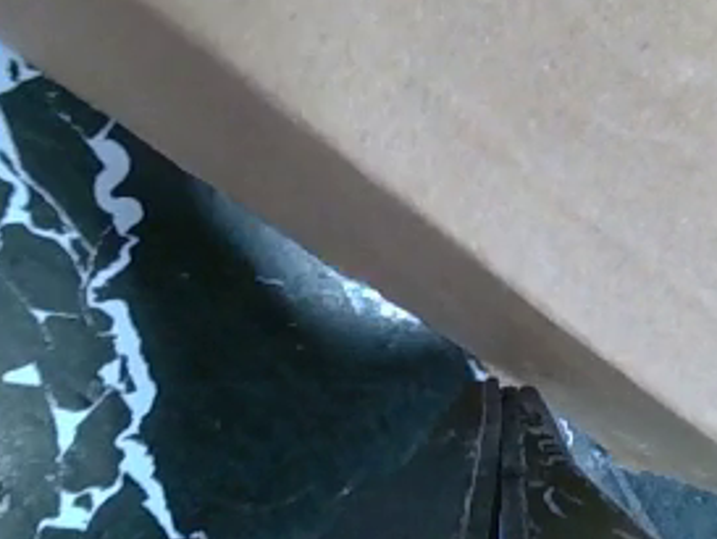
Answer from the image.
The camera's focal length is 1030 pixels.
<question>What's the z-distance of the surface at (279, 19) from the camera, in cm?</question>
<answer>9.7 centimeters, roughly.</answer>
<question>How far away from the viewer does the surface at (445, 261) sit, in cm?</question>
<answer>Roughly 11.4 centimeters.</answer>
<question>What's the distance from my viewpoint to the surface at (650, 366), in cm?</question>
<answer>Somewhere near 11.1 centimeters.</answer>
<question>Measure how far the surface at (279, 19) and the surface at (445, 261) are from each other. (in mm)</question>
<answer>Approximately 33 millimeters.</answer>
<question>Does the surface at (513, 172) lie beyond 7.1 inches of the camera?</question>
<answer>No</answer>
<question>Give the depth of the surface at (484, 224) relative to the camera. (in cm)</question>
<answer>10.5 centimeters or so.</answer>
